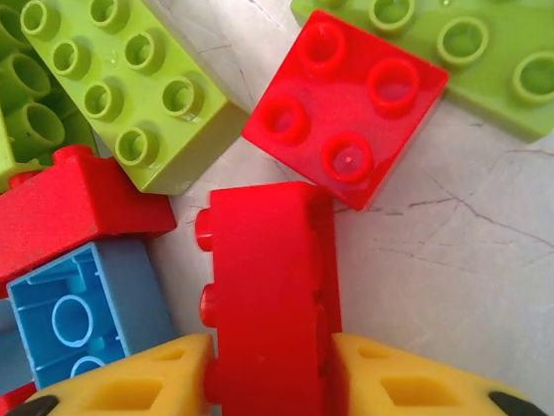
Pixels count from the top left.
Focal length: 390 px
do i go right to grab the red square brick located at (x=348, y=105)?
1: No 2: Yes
2: Yes
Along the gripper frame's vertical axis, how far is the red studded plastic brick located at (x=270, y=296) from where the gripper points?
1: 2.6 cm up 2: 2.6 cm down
1: 2.6 cm up
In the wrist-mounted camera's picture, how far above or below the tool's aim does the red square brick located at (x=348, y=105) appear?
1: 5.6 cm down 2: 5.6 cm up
2: 5.6 cm up
